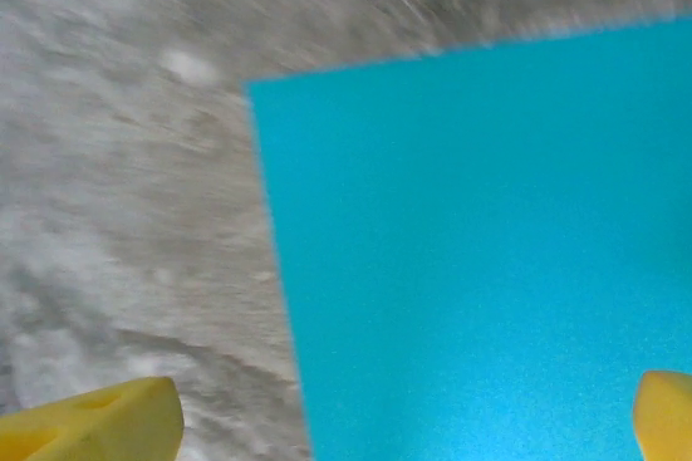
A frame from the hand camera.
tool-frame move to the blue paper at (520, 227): right by 0.031 m / up by 0.011 m / forward by 0.049 m
